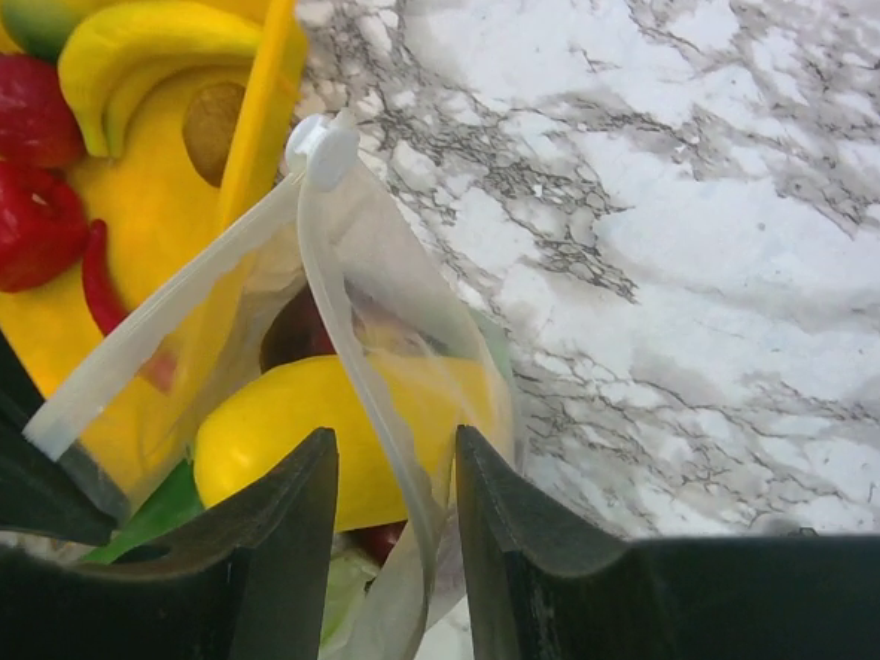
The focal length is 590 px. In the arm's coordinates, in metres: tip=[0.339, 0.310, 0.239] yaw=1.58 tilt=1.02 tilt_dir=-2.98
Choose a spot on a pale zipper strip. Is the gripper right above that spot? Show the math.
Pale zipper strip: at (161, 321)
Going straight down, the gripper lands at: (396, 438)
Error right in the picture ~ -0.066 m
Error up in the picture ~ 0.034 m
Picture right, in the arm's axes = (cos(yaw), sin(yaw)) = (cos(1.58), sin(1.58)) = (-0.009, 1.000)
Picture up, in the arm's axes = (-sin(yaw), cos(yaw)) = (-1.000, -0.009)
Move = error right * picture right + error up * picture up = -0.066 * (-0.009, 1.000) + 0.034 * (-1.000, -0.009) = (-0.033, -0.066) m
Target = tip + move = (0.339, 0.310) + (-0.033, -0.066) = (0.306, 0.244) m
Length of the move = sqrt((-0.033)**2 + (-0.066)**2) = 0.074 m
Lined up (within 0.02 m)? 0.074 >= 0.02, so no
